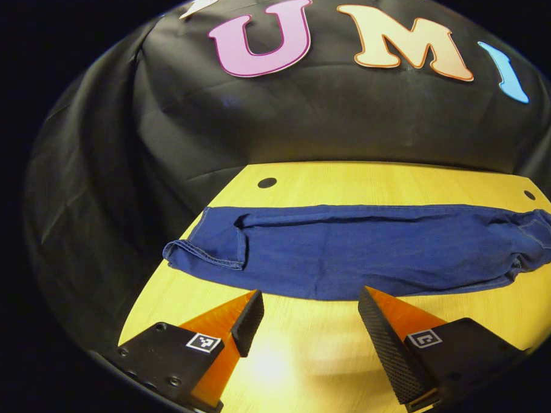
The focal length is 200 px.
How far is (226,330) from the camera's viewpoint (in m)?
0.081

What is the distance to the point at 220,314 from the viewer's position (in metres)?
0.097

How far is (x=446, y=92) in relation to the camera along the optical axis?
0.185 metres

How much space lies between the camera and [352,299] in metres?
0.217

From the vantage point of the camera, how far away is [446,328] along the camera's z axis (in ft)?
0.144
